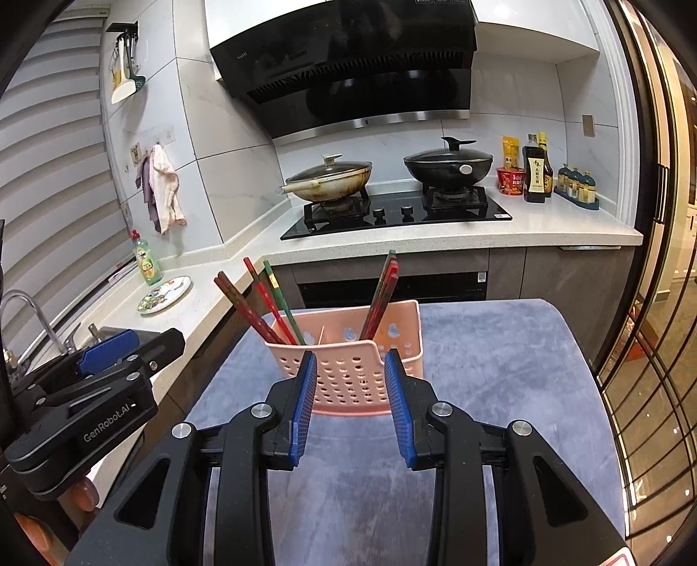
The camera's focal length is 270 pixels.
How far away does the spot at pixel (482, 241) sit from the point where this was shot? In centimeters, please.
65.8 centimeters or so.
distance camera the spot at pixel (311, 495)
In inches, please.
Roughly 10.4 inches from the viewpoint.
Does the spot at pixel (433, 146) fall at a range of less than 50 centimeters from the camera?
No
